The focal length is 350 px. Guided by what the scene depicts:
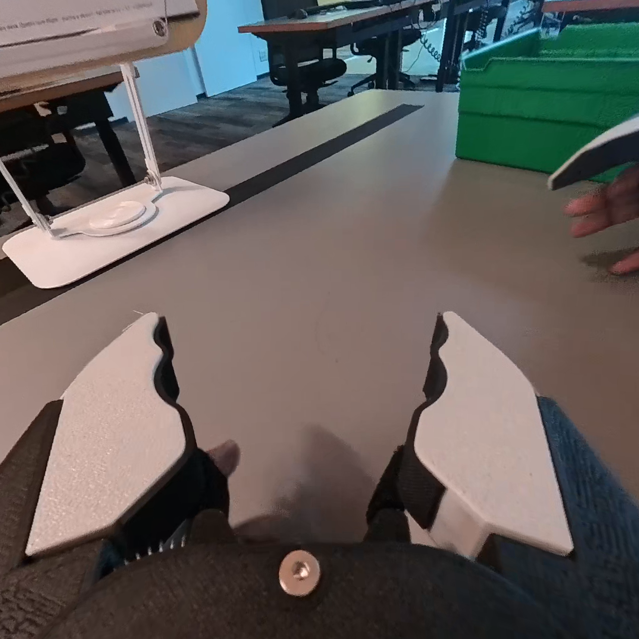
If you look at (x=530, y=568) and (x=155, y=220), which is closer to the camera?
(x=530, y=568)

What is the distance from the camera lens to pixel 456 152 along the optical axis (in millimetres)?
453

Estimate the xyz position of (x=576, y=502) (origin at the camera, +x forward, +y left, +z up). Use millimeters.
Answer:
(63, -45, -33)

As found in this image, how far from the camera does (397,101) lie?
0.699m

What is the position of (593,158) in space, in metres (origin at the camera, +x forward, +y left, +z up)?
(0.204, -0.150, 0.088)

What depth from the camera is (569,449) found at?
73 millimetres

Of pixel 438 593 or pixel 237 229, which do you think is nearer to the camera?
pixel 438 593

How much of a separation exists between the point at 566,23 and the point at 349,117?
1.469 m

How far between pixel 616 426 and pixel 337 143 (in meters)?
0.500

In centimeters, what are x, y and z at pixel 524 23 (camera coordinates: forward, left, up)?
(426.8, -231.5, 336.9)

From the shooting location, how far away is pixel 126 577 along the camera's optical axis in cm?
4.6

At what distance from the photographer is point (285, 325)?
9.95 inches

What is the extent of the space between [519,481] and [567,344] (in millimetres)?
193

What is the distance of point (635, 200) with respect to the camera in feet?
0.753

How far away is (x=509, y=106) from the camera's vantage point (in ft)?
1.262

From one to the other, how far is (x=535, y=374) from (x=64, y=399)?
0.226 m

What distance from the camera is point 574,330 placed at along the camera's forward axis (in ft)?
0.756

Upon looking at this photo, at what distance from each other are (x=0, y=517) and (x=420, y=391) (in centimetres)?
18.6

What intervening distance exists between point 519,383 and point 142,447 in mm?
91

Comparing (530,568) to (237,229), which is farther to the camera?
(237,229)

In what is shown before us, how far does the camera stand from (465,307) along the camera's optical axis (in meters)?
0.255
